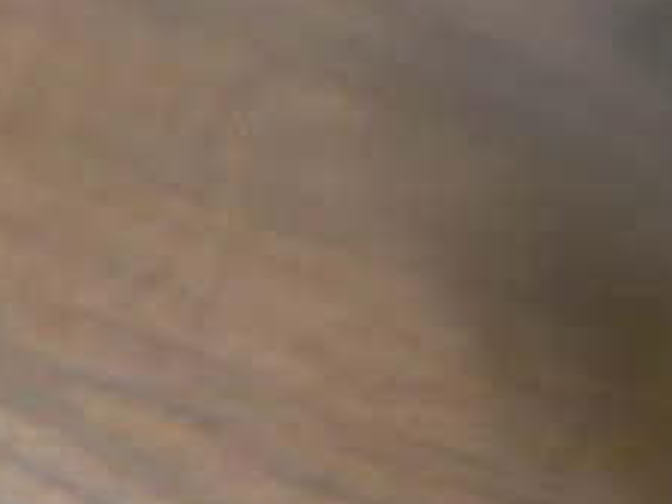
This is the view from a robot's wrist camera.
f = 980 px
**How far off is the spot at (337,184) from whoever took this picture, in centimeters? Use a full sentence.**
Relative to the camera, the spot at (337,184) sits at a depth of 37.0 centimeters.

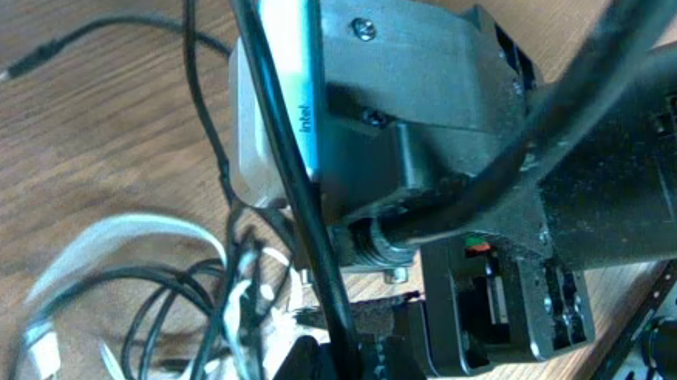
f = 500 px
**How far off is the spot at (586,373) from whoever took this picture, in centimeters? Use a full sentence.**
Relative to the camera, the spot at (586,373) sits at a depth of 48.7 centimeters.

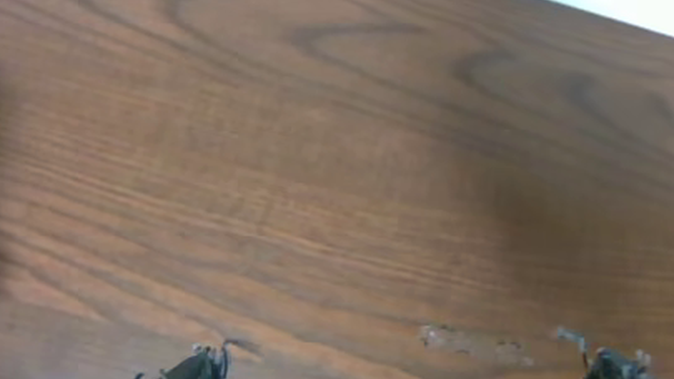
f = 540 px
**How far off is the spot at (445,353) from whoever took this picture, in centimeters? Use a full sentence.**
Relative to the camera, the spot at (445,353) sits at a depth of 36.5 centimeters.

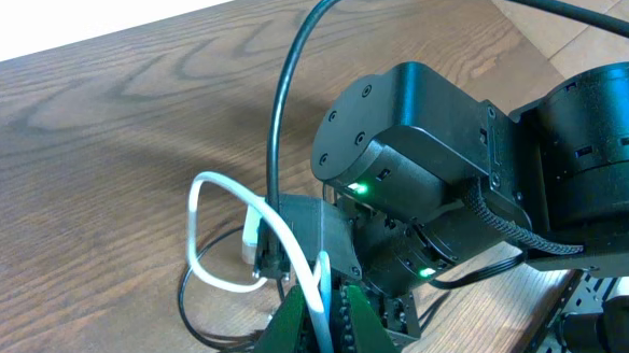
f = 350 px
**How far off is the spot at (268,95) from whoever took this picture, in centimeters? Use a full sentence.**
Relative to the camera, the spot at (268,95) sits at a depth of 55.9 centimeters.

